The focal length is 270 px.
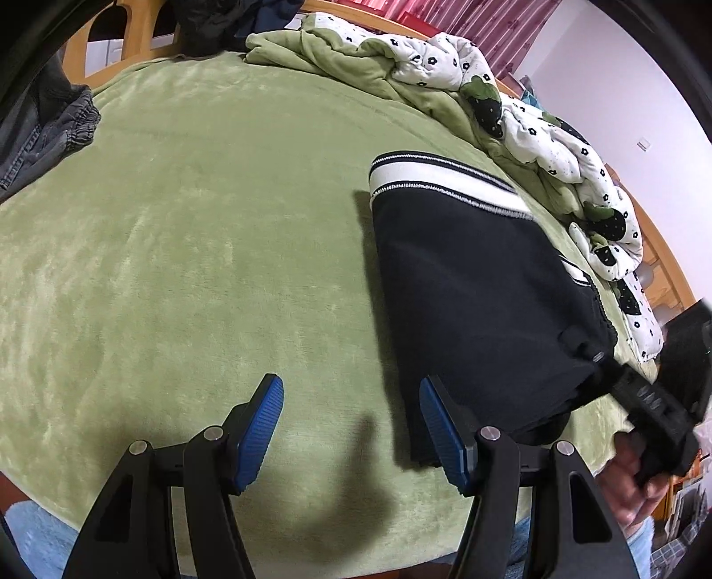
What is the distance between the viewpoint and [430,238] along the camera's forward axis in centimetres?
19.9

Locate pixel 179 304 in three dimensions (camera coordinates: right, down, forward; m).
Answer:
(-0.107, -0.004, 0.146)

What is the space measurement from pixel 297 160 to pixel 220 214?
0.128 m

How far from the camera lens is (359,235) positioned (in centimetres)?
23.8

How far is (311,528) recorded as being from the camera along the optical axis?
0.113 metres

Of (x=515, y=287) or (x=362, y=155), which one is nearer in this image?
(x=515, y=287)

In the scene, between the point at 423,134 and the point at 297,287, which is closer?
the point at 297,287

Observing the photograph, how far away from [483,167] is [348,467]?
68.5 centimetres

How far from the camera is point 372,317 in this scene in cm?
19.7

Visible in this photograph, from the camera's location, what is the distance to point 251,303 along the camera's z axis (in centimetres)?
16.7

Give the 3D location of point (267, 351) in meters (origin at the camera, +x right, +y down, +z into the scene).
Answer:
(-0.050, 0.024, 0.156)

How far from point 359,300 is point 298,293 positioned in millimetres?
45

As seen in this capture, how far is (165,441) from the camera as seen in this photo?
0.350 feet

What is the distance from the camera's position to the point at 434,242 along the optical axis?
0.198 metres

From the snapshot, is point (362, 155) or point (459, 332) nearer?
point (459, 332)

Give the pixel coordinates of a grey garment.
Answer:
(58,129)

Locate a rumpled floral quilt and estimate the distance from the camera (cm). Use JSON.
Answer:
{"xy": [548, 134], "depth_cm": 52.9}

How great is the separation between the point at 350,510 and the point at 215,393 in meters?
0.100

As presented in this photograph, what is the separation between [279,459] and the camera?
0.128 m
